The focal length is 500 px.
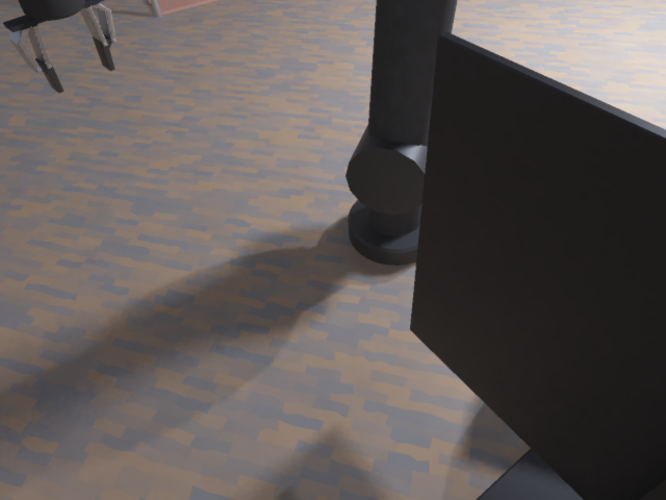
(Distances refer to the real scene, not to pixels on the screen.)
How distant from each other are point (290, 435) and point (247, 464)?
2.19 inches

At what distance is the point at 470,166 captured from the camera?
1.104 ft

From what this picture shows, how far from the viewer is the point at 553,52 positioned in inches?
43.98

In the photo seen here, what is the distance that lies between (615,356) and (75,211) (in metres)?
0.830

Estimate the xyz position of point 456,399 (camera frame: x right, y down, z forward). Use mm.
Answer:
(145, 175, 583)

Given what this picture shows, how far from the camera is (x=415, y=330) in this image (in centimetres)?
53.3

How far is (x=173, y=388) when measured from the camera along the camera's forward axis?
2.019ft

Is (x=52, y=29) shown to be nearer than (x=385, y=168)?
No

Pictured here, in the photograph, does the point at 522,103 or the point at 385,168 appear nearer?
the point at 522,103

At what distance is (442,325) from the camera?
0.478 metres

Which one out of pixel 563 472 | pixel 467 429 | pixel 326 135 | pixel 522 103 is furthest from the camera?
pixel 326 135

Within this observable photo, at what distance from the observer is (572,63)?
1.081 m

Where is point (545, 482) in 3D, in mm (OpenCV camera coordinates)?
(217, 238, 507)

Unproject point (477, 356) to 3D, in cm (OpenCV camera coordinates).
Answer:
(13.1, 9.7, 45.3)

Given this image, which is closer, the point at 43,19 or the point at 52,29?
the point at 43,19

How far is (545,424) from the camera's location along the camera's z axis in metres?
0.413

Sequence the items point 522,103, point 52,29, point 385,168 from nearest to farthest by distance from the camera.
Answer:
point 522,103 → point 385,168 → point 52,29

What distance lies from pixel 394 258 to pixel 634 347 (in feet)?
1.404

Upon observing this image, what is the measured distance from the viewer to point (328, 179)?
86.7cm

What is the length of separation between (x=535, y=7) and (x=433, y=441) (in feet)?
3.868

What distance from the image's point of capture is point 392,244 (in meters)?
0.708

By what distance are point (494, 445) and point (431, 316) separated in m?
0.179

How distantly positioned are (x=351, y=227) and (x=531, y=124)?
46.8cm
